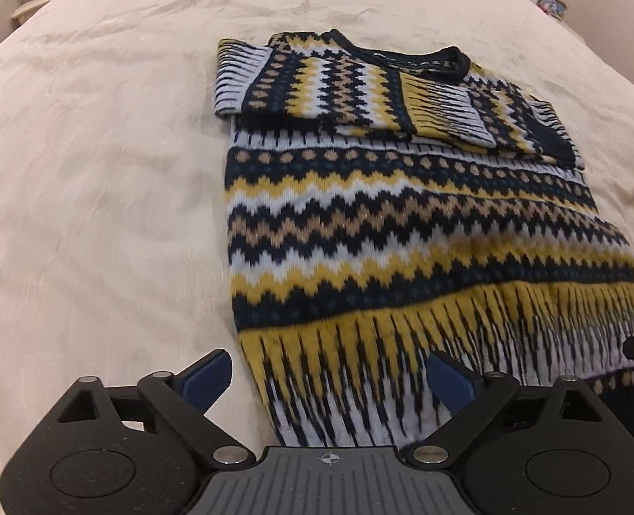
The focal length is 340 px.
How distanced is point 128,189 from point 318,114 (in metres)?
0.16

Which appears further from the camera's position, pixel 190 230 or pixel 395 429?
pixel 190 230

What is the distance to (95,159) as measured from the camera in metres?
0.23

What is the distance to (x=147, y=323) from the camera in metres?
0.18

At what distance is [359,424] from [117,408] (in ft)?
0.43

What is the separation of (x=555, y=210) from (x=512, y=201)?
0.05 m

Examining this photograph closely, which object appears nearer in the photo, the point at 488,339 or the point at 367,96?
the point at 488,339

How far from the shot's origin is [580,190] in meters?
0.29

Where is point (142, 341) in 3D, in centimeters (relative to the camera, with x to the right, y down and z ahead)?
(-10.3, 4.7, 17.7)

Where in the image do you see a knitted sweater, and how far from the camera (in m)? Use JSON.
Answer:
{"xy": [400, 228], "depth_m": 0.218}

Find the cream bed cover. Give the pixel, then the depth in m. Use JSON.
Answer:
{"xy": [97, 192], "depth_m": 0.215}

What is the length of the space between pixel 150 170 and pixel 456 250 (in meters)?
0.23

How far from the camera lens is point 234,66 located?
0.909 ft

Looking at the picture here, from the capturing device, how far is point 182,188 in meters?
0.23

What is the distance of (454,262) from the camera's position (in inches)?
8.73

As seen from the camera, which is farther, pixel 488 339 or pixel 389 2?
pixel 389 2

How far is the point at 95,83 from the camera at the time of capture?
27.7cm

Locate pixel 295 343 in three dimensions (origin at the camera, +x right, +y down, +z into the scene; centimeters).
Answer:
(-1.2, 4.8, 18.6)

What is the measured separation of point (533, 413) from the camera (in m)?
0.07
